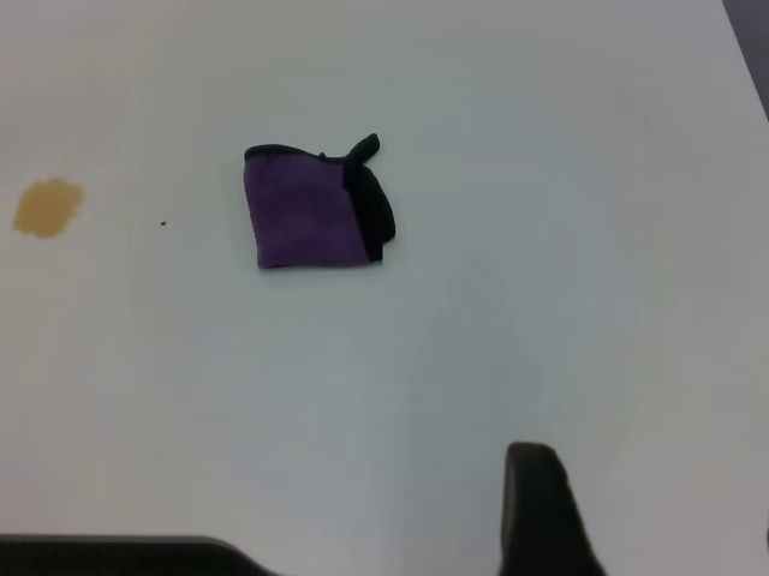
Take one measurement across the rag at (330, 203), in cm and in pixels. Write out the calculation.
Actual size ≈ 10.9 cm
Opposite edges: (249, 212), (386, 197)
Apparent size = sqrt((386 - 249)^2 + (212 - 197)^2) = 138 px
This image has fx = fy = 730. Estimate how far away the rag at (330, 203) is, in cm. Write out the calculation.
Depth = focal length * actual size / apparent size = 730 * 10.9 / 138 = 57.7 cm
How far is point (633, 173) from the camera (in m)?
0.606
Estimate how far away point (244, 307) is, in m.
0.541
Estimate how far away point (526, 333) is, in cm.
52.9
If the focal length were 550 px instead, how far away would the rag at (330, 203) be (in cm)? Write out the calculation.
Depth = focal length * actual size / apparent size = 550 * 10.9 / 138 = 43.4 cm
